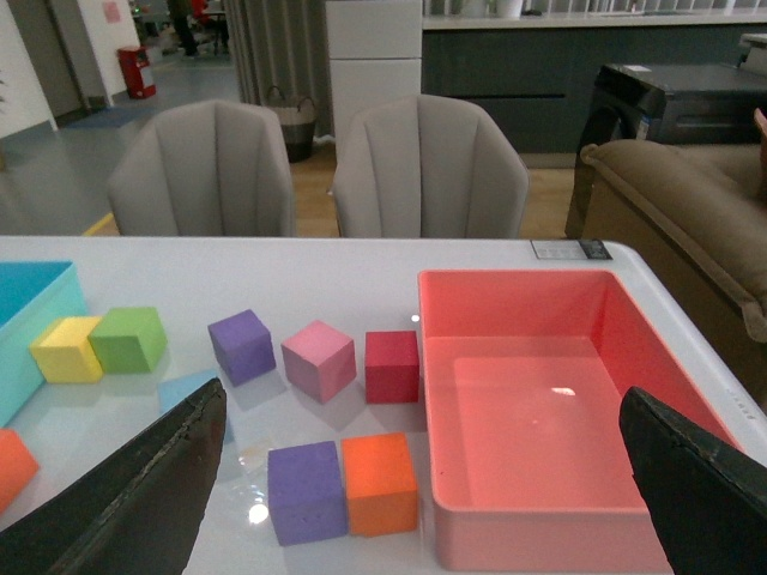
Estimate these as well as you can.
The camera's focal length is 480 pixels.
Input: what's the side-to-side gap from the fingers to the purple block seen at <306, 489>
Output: For the purple block seen at <306, 489>: 7 cm left.
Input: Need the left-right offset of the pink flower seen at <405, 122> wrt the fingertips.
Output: I can't tell, because I don't see any pink flower.
